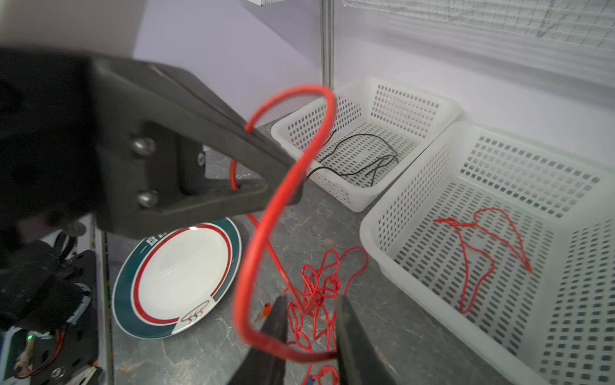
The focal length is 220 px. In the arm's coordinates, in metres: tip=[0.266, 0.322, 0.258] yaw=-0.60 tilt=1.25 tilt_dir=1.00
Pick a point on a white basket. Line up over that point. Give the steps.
White basket: at (539, 324)
Where the gripper would land: (322, 376)
Error right in the image ≈ 0.285 m
Error up in the image ≈ 0.044 m
Image right, in the arm's axes = (cos(yaw), sin(yaw)) = (cos(-0.60), sin(-0.60)) = (0.825, -0.565)
Image up, in the arm's axes = (-sin(yaw), cos(yaw)) = (0.565, 0.825)
Move = error right × image right + error up × image up = 0.285 × (0.825, -0.565) + 0.044 × (0.565, 0.825) = (0.260, -0.125) m
Goal = tip + move = (0.266, 0.322) + (0.260, -0.125) = (0.526, 0.197) m
Length of the move = √(0.260² + (-0.125)²) = 0.288 m
Lined up already (within 0.02 m)? 0.288 ≥ 0.02, so no
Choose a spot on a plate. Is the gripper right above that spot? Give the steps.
Plate: at (178, 271)
Where the gripper would land: (322, 376)
Error right in the image ≈ -0.240 m
Error up in the image ≈ 0.131 m
Image right, in the arm's axes = (cos(yaw), sin(yaw)) = (cos(-0.60), sin(-0.60)) = (0.825, -0.565)
Image up, in the arm's axes = (-sin(yaw), cos(yaw)) = (0.565, 0.825)
Move = error right × image right + error up × image up = -0.240 × (0.825, -0.565) + 0.131 × (0.565, 0.825) = (-0.124, 0.244) m
Goal = tip + move = (0.266, 0.322) + (-0.124, 0.244) = (0.142, 0.566) m
Length of the move = √((-0.124)² + 0.244²) = 0.274 m
Lined up (within 0.02 m)? 0.274 ≥ 0.02, so no
